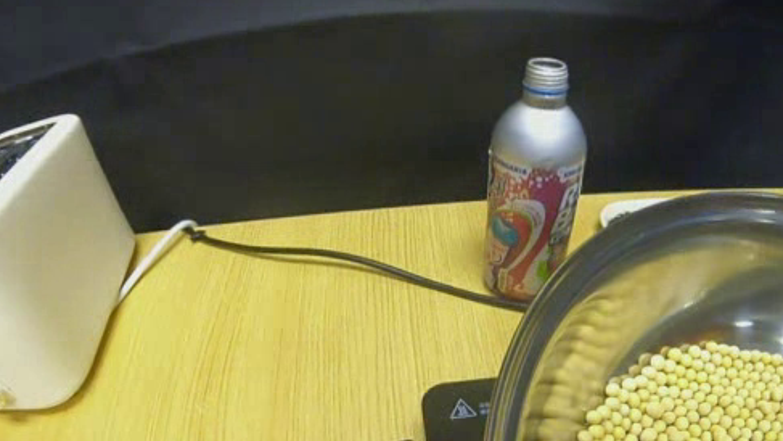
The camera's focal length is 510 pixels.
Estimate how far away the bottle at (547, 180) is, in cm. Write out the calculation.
Physical size ≈ 5.3 cm
Edges: (488, 179), (580, 182)
Size in the image = √((580 - 488)² + (182 - 179)²) = 92 px
Depth = focal length × physical size / size in the image = 510 × 5.3 / 92 = 29.4 cm
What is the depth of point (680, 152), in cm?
58.5
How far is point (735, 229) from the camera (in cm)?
17.9
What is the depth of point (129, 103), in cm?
41.9
